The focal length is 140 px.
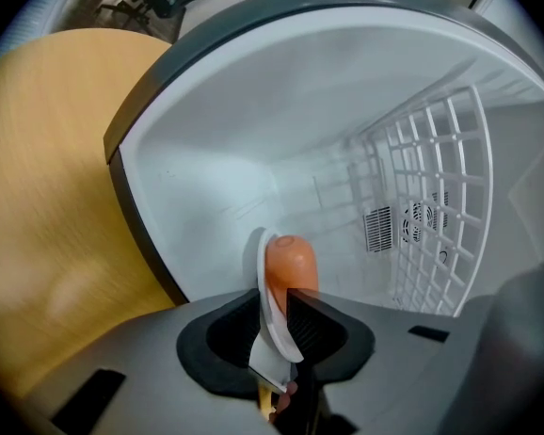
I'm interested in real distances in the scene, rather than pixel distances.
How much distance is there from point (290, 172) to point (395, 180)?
0.613 feet

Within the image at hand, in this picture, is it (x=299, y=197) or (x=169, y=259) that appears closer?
(x=169, y=259)

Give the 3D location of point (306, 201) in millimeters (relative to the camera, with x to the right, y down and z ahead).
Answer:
(60, -27, 244)

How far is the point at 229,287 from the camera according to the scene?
0.11 metres

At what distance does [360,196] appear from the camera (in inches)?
8.75

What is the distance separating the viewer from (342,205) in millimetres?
234

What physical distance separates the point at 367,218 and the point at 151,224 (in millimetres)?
291

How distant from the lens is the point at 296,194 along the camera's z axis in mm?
243

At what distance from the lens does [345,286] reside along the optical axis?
11.17 inches

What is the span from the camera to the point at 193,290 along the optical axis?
0.247ft

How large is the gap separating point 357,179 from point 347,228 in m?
0.09

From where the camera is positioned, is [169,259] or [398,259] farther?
[398,259]

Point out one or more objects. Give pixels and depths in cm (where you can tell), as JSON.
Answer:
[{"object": "fan vent", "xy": [382, 229], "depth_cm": 22.9}, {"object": "orange food", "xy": [290, 261]}, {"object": "white wire rack", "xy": [432, 197]}]

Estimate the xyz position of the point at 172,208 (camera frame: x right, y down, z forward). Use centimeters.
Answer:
(-5.2, -0.5, 6.6)

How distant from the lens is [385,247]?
238mm

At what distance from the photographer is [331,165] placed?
216 millimetres

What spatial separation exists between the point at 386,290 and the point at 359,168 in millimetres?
294

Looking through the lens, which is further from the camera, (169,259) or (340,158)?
(340,158)
